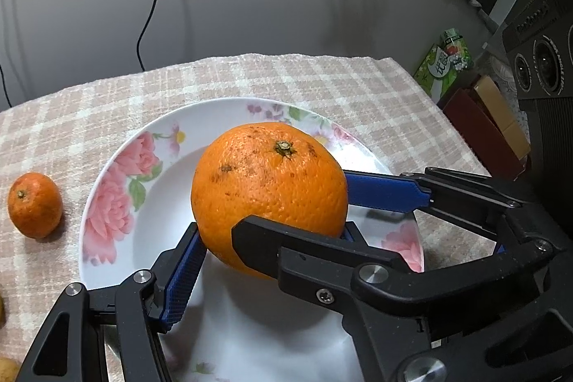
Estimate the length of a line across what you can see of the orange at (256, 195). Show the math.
Actual size ≈ 6.1 cm
Edges: (198, 224), (334, 158)
Size in pixels = √((334 − 198)² + (224 − 158)²) = 151 px
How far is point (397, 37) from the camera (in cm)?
50.6
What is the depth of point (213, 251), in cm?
9.3
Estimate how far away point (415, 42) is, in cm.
53.8
